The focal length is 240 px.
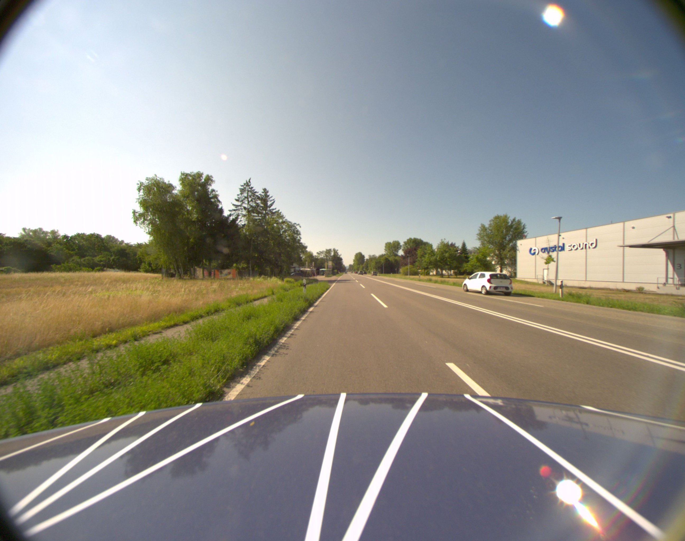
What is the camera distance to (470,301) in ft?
40.5

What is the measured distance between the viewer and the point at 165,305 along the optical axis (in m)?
8.80

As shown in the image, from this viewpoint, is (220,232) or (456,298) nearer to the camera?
(456,298)

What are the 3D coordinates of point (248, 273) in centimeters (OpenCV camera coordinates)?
(-1513, -1, 3795)

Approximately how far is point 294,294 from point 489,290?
38.0ft

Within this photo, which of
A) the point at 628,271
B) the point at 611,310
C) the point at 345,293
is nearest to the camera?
the point at 611,310

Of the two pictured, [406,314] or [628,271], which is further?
[628,271]

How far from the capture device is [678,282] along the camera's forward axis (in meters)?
27.5

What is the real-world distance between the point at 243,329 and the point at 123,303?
5.97m

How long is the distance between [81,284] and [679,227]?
61.8 metres

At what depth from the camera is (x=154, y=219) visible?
3509 centimetres

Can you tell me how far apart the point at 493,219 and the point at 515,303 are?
66.3m

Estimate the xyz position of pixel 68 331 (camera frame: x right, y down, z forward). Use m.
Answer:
(-6.72, 1.43, 5.87)

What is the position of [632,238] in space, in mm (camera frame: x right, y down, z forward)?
(38260, -4652, 31897)

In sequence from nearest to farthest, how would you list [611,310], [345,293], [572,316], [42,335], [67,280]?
[42,335] < [572,316] < [611,310] < [345,293] < [67,280]

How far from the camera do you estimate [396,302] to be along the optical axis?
39.4ft

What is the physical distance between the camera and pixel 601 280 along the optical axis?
1408 inches

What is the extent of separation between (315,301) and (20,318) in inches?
369

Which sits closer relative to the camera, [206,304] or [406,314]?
[406,314]

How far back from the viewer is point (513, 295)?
12.9 metres

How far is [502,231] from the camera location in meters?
63.9

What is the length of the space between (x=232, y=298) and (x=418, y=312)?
414 inches

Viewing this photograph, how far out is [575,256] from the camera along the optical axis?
3998 cm
